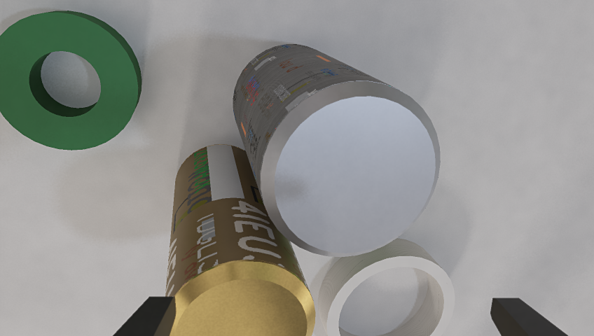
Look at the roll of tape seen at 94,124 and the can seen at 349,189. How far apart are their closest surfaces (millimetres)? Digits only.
49
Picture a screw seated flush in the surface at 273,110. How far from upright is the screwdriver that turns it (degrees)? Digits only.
90
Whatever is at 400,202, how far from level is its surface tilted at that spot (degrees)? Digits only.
0
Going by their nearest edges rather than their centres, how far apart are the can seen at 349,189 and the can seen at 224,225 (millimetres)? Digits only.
5
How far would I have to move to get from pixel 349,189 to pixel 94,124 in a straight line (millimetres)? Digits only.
144
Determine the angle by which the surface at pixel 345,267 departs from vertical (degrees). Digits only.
0
